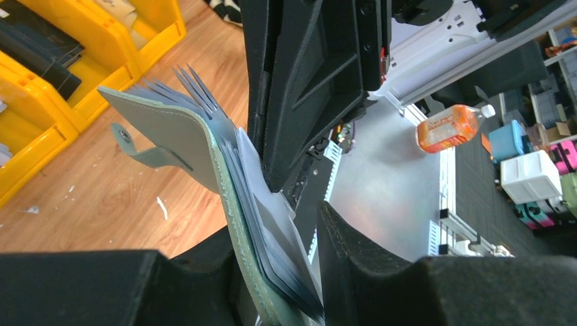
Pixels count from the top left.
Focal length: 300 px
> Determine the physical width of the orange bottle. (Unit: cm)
10.5 centimetres.
